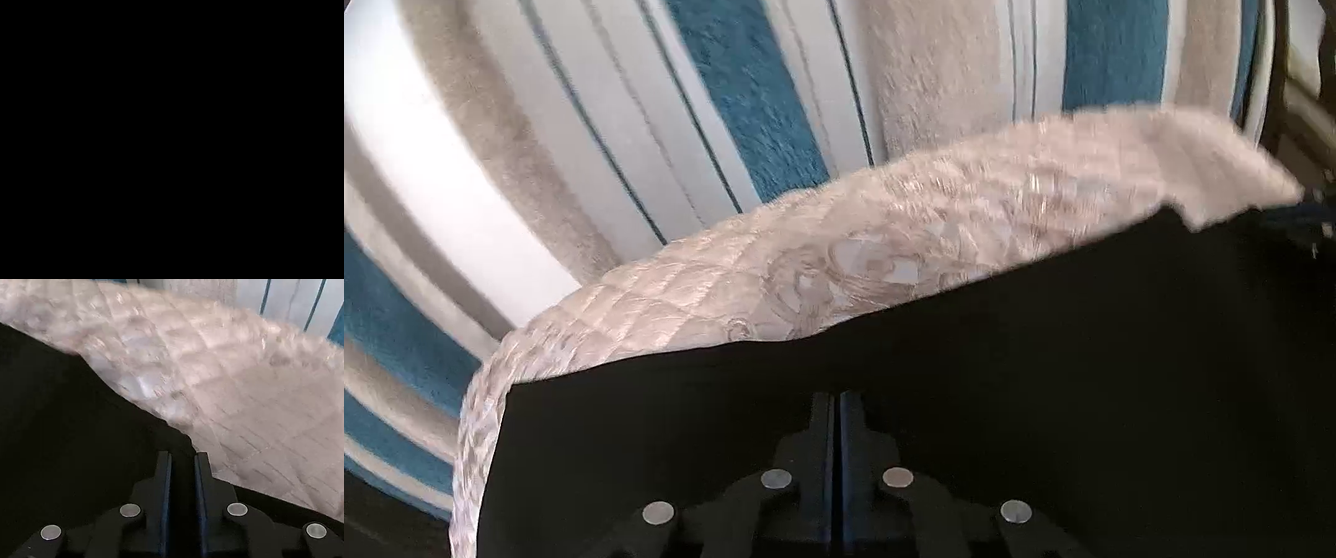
Input: Can you tell if the pants at x=16, y=450 is more than 18cm away from the camera? Format: JSON
Output: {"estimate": false}
Input: Identify the one closer to the camera: the surface at x=34, y=476 or the surface at x=308, y=304. Format: JSON
Output: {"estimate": "surface at x=34, y=476"}
Input: Let me know whether the surface at x=276, y=286 is farther from the camera than 10cm. Format: JSON
Output: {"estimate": true}
Input: please estimate depth for the surface at x=323, y=516
Report lengths in cm. Format: JSON
Output: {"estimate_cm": 10.8}
